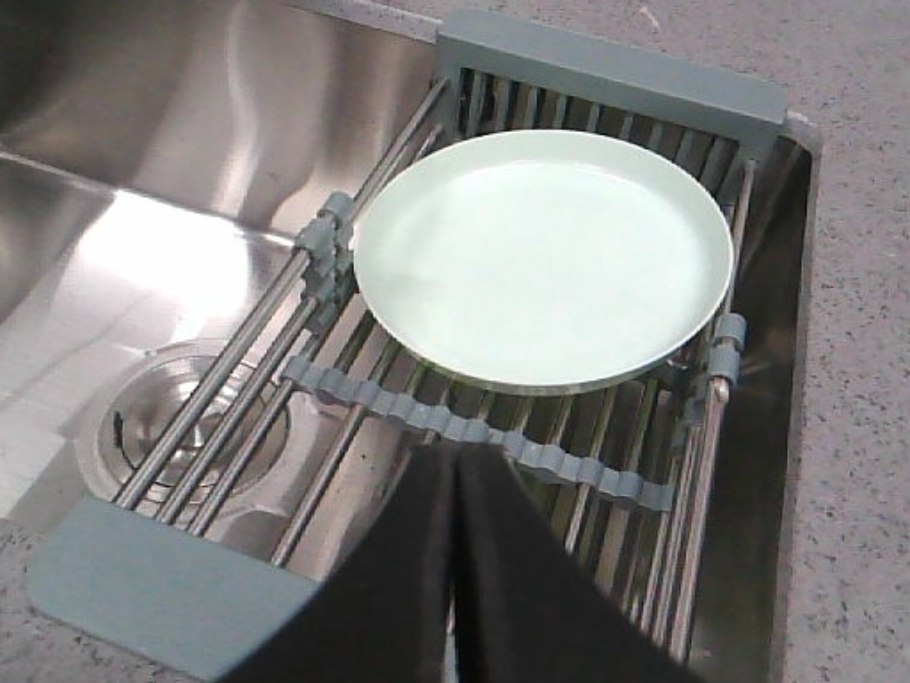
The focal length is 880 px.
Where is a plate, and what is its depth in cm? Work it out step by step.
Pixel: (537, 262)
Endpoints: (354, 262), (733, 262)
Span in the image = 733 - 354 = 379 px
Physical span ≈ 17.1 cm
Distance from the camera = focal length × physical span / span in the image = 880 × 17.1 / 379 = 39.7 cm
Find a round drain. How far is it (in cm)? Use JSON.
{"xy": [153, 392], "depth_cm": 52.1}
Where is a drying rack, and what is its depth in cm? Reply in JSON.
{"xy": [521, 80], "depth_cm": 47.8}
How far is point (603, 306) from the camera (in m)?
0.403
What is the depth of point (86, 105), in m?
0.606
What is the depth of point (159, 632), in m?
0.229
